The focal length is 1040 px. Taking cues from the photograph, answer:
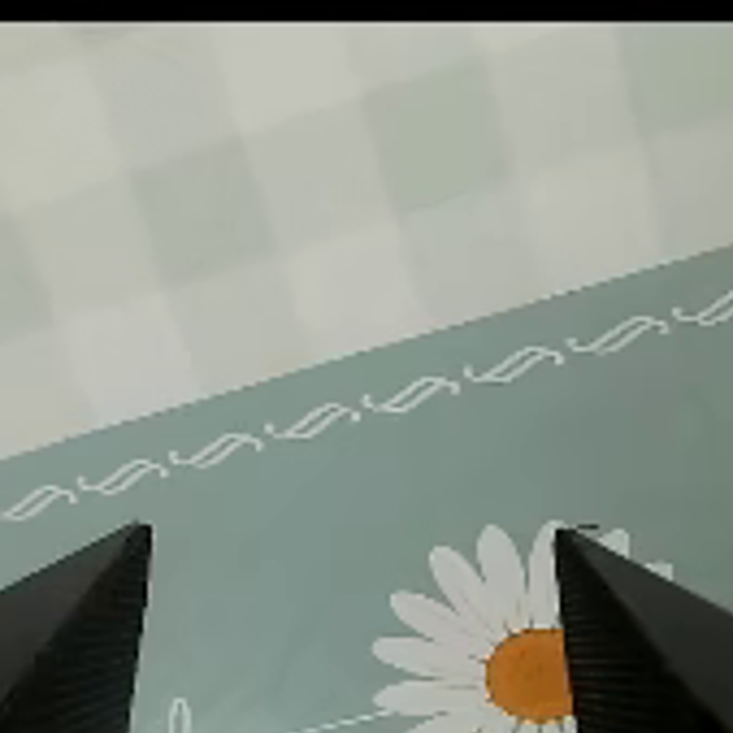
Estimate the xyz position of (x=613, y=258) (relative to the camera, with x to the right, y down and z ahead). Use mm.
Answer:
(79, -35, 336)

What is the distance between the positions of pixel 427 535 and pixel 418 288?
87mm

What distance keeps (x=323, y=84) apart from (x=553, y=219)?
0.275 ft

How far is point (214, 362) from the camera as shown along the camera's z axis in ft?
1.155

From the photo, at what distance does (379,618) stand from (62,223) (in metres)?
0.175

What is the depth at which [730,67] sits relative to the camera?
32.0 centimetres

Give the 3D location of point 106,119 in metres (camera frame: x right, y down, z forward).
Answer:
(-0.083, -0.079, 0.335)

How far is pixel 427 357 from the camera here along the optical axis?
0.347 meters

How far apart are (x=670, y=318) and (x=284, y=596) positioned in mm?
164

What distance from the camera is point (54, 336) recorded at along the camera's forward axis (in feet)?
1.159

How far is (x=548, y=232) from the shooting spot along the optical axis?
335 millimetres

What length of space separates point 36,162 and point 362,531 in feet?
0.539

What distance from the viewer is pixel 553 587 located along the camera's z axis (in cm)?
36.4

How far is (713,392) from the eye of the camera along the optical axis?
344 mm

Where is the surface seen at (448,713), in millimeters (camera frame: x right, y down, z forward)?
(30, 128, 378)

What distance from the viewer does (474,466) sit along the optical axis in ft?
1.165

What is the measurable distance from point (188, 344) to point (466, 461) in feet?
0.335

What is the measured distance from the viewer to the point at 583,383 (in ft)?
1.135
